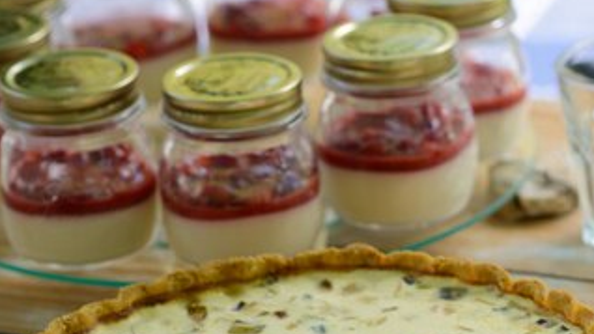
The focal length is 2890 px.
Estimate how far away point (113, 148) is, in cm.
131.0
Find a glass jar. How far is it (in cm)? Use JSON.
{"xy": [75, 157], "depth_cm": 130.0}
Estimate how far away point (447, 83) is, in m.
1.333
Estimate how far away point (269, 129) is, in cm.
127.9
